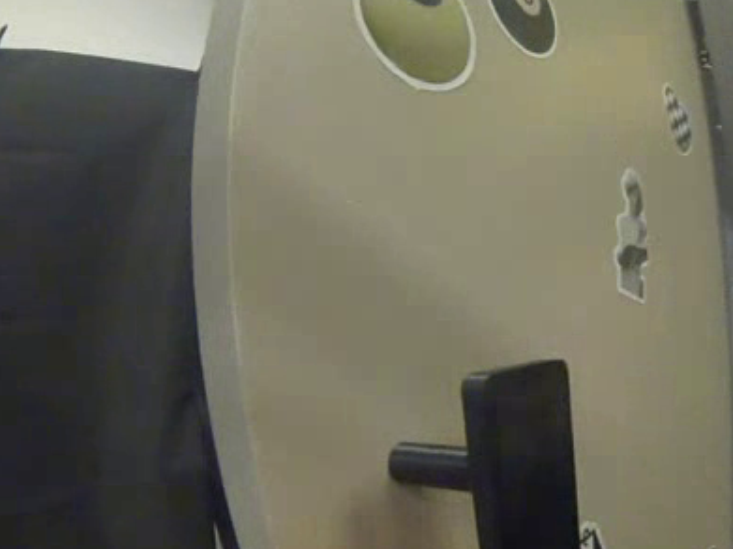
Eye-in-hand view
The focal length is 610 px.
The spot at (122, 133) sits 116.7 centimetres from the camera.
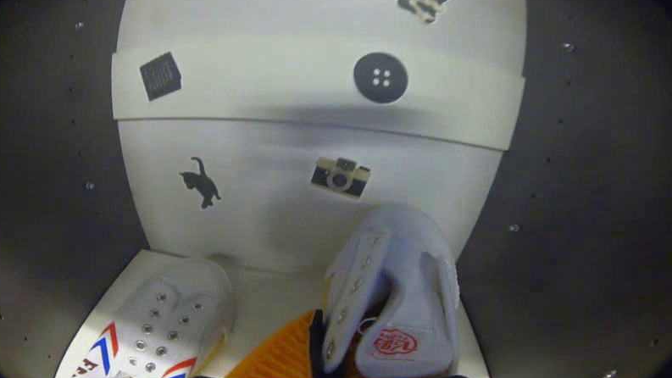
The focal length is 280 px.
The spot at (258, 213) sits 24.5 centimetres from the camera.
